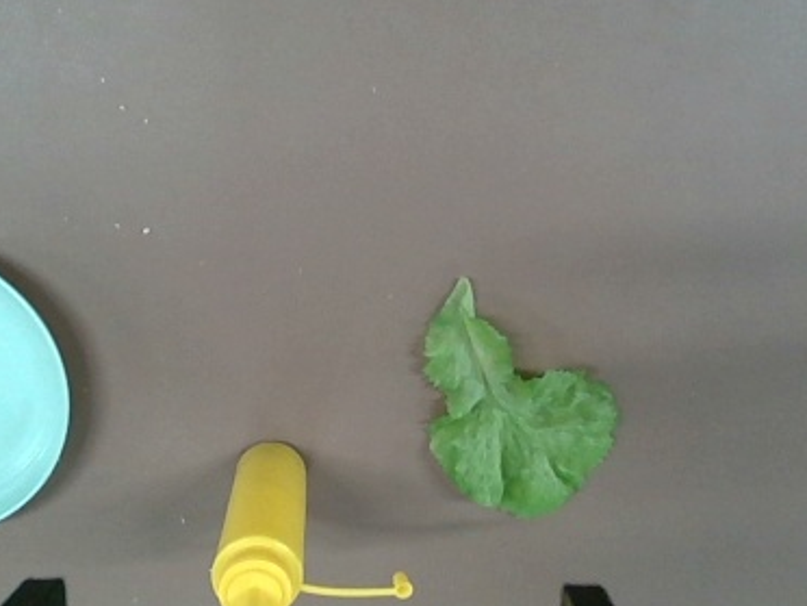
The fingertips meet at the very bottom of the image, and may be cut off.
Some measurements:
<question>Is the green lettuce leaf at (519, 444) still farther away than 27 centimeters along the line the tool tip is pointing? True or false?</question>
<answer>true</answer>
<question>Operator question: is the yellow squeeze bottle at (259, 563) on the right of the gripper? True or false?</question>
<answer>false</answer>
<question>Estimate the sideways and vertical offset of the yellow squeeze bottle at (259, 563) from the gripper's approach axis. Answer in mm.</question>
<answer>In the gripper's frame, pointing the fingers straight at the yellow squeeze bottle at (259, 563) calls for a shift of 48 millimeters left and 108 millimeters down.</answer>
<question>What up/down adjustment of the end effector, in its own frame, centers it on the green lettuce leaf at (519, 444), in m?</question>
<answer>The gripper's vertical error to the green lettuce leaf at (519, 444), expressed in its own frame, is 0.084 meters down.</answer>
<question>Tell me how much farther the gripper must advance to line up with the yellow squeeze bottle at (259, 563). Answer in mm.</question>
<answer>258 millimeters forward.</answer>
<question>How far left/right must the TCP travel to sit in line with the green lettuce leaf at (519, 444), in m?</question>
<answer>0.109 meters right to line up with the green lettuce leaf at (519, 444).</answer>
